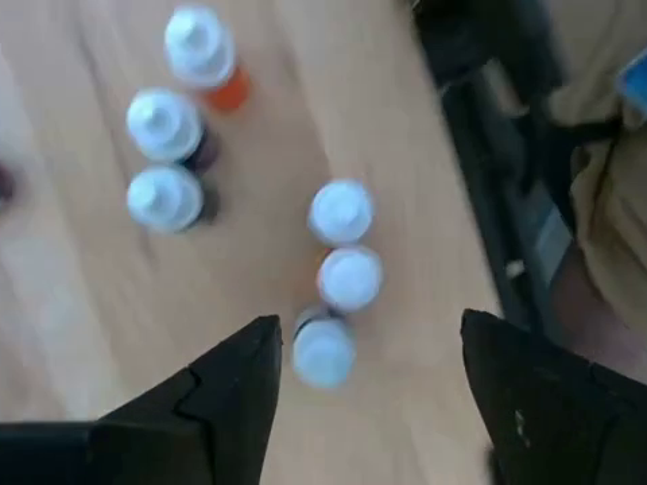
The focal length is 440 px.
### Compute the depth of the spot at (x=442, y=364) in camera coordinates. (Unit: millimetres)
159 mm.

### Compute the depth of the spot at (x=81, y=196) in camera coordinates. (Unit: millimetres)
152 mm.

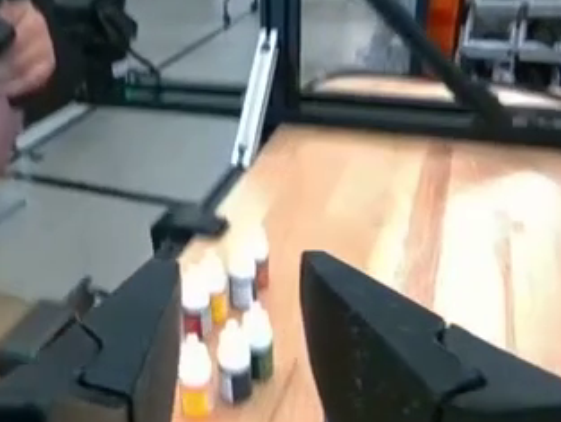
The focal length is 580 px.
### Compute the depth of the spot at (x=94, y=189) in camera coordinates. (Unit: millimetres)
2201 mm.

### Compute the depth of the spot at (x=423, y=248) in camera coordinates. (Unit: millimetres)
463 mm.

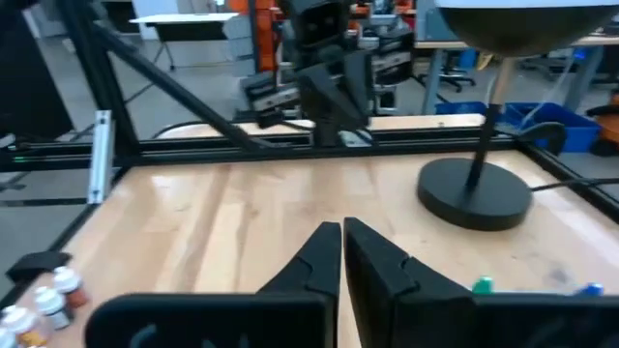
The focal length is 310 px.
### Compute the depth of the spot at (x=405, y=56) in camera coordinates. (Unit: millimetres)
335 mm.

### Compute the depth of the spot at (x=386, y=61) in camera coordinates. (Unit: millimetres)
334 mm.

